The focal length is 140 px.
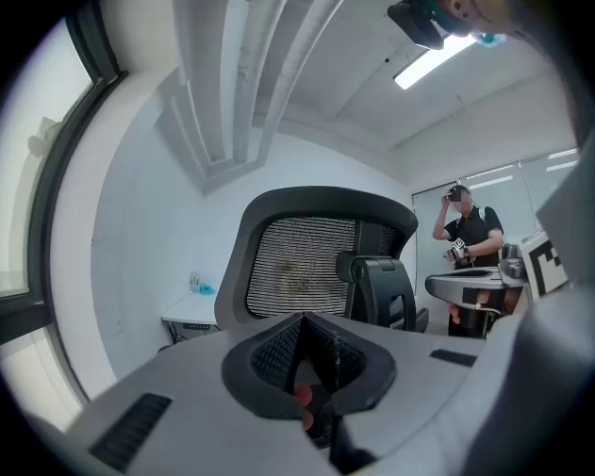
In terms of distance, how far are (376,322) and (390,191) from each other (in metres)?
2.594

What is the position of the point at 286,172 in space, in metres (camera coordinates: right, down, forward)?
(-0.118, -0.685, 1.389)

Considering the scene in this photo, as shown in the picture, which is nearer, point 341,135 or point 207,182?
point 207,182

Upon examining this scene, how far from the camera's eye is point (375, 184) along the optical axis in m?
1.925

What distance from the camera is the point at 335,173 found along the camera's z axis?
163.6 centimetres

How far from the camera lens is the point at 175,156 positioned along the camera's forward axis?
0.596m

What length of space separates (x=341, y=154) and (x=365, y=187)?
0.563 m

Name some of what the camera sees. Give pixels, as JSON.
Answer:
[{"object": "white desk", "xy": [191, 312]}]

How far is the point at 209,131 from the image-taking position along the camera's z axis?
32.32 inches

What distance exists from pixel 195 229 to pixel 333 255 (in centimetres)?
125.1

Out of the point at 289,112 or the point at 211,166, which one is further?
the point at 289,112

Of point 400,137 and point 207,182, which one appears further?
point 400,137

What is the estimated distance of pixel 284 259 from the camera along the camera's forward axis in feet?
0.532

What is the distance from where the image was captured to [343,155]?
1.725 meters

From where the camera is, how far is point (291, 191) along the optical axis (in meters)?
0.132

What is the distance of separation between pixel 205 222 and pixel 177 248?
0.349 m

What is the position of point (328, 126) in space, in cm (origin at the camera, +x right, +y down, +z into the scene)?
(41.6, -150.1, 160.2)

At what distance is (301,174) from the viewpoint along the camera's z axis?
1455mm
